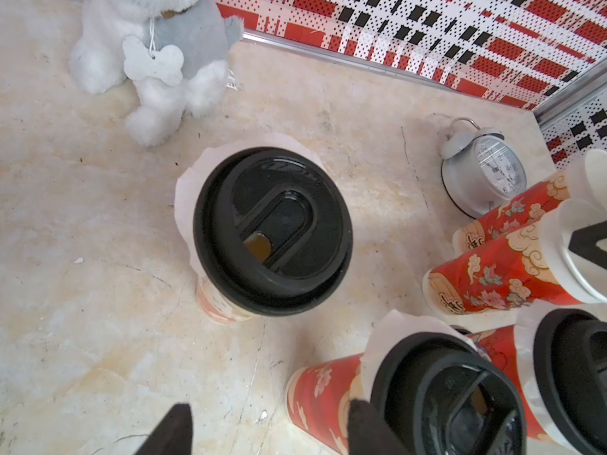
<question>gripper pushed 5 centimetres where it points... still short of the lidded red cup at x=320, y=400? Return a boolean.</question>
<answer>True</answer>
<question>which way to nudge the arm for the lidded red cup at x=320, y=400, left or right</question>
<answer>Right</answer>
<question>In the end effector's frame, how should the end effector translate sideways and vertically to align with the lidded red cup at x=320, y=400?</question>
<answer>3.8 centimetres to the right / 11.1 centimetres down</answer>
